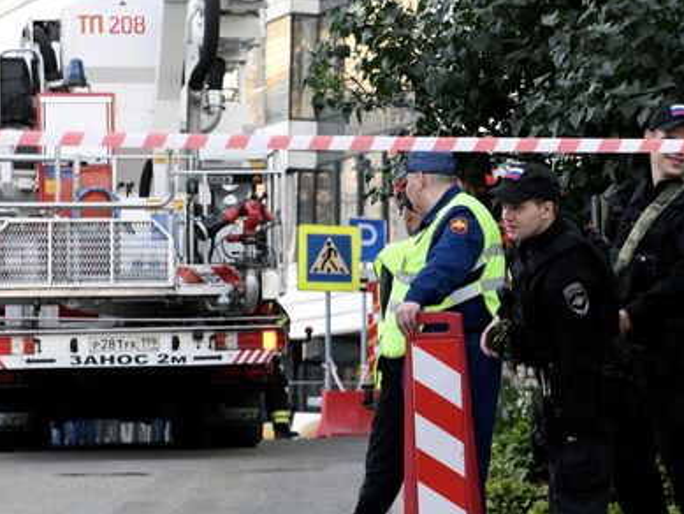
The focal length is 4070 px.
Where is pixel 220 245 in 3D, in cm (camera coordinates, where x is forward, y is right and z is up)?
(3419, -102, 10)

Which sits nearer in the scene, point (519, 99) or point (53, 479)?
point (519, 99)

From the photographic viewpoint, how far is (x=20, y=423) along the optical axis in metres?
37.2

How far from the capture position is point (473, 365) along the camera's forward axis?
16.1m

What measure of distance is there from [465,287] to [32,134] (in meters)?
2.00

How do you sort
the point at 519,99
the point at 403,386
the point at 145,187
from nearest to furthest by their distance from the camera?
the point at 403,386
the point at 519,99
the point at 145,187

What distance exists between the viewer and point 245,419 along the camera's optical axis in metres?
36.9

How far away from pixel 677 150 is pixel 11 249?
19.5m

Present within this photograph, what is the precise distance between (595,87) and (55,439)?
2807 cm

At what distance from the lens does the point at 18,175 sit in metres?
34.2

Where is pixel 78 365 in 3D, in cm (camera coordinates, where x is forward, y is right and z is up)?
(3420, -221, -91)

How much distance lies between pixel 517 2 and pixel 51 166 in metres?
13.6

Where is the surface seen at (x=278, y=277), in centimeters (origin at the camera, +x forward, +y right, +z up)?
(3459, -54, -17)

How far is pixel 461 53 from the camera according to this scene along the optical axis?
22.0 meters

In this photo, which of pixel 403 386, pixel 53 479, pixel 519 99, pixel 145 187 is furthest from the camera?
pixel 145 187

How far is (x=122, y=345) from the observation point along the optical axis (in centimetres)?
3411

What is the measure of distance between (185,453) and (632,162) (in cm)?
1891

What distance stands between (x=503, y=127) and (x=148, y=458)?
529 inches

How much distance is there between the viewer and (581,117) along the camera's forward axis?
1816 cm

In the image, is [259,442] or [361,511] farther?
[259,442]

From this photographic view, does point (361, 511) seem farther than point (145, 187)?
No

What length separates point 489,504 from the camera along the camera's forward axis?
18656mm

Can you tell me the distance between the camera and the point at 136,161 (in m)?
35.0
